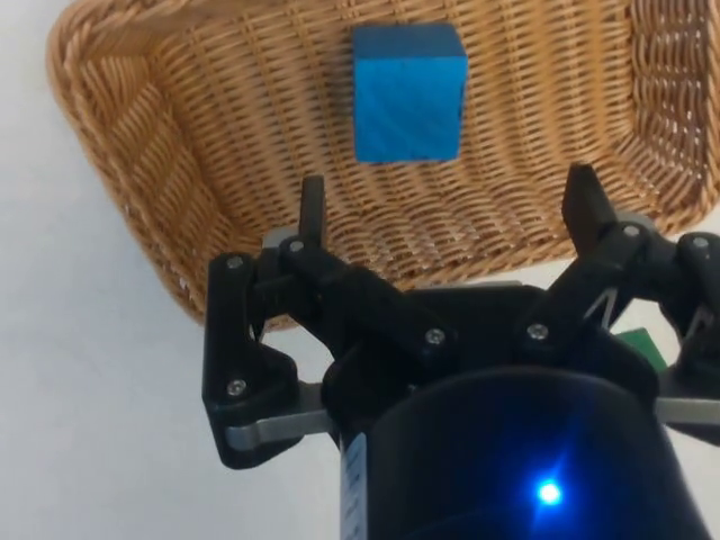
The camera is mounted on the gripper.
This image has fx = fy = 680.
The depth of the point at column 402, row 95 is 30.8 cm.
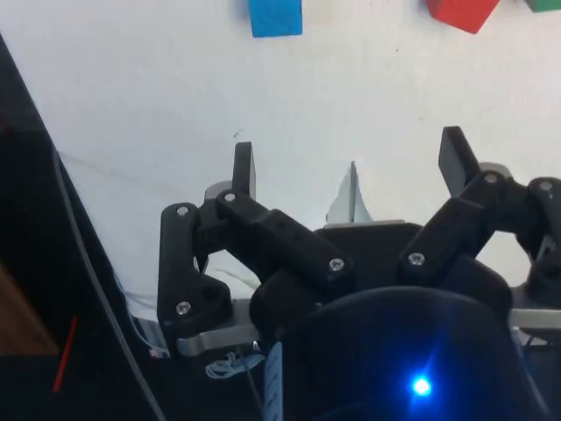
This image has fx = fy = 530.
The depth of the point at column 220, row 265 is 86.3 cm.
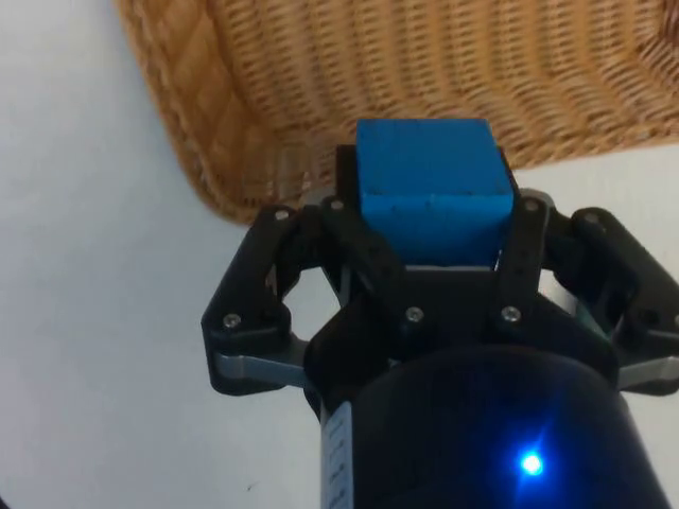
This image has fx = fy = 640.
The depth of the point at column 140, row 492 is 62.4 cm.
